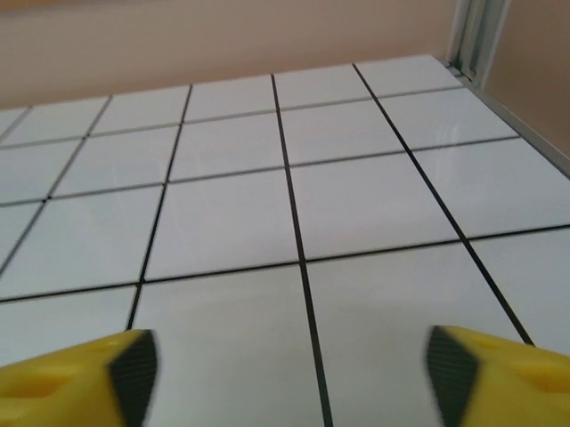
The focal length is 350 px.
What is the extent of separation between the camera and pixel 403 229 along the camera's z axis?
228 mm

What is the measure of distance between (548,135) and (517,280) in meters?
0.210

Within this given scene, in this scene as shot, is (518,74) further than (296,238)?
Yes

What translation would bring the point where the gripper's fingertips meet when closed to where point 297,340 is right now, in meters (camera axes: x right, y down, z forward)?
(0.005, 0.029, 0.087)

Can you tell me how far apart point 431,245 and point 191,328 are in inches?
5.91

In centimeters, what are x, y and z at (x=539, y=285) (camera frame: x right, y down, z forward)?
(13.9, 3.7, 19.0)

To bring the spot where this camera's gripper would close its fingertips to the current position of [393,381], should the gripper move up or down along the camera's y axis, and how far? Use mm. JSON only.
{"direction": "down", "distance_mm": 41}

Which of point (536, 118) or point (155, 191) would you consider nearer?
point (155, 191)

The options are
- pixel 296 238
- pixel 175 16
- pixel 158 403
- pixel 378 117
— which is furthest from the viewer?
pixel 175 16

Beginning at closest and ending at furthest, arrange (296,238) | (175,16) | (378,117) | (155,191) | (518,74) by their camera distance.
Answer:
(296,238), (155,191), (378,117), (518,74), (175,16)

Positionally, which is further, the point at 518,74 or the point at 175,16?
the point at 175,16

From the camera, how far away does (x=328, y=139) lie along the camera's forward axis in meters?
0.315

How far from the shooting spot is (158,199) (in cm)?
27.5

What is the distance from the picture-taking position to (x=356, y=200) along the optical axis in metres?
0.253

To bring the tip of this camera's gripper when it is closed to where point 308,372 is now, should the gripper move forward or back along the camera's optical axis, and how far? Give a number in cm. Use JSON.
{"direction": "forward", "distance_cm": 7.5}

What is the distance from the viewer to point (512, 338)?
0.558ft

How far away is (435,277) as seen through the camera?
0.656 feet

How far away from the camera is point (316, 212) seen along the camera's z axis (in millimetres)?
248

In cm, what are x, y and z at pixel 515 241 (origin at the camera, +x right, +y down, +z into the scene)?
(14.1, 1.5, 21.3)

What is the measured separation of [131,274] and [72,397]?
172 mm

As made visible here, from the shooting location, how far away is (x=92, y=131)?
0.368m

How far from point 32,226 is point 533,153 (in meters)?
0.392

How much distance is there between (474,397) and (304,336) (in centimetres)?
11.5

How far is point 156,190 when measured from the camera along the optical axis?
283 mm

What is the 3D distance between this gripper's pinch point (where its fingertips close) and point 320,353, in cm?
8.9

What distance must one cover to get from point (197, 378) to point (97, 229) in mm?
145

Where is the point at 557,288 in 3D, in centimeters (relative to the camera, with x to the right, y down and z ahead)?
(14.7, 3.8, 18.7)
